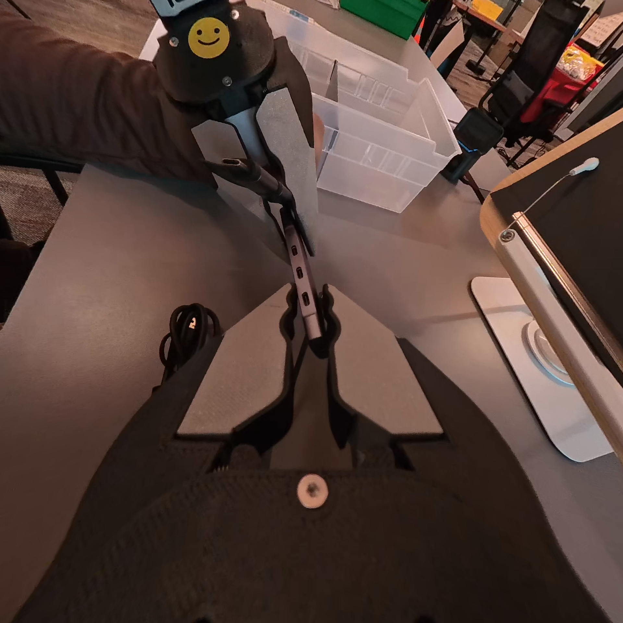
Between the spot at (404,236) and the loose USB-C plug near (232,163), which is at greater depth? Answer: The spot at (404,236).
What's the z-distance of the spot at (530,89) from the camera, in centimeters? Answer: 183.1 centimeters.
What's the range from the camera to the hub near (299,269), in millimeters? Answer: 144 millimeters.
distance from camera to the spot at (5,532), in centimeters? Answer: 13.3 centimeters.
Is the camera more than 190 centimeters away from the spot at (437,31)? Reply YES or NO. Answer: YES.
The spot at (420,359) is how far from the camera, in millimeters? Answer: 86 millimeters.
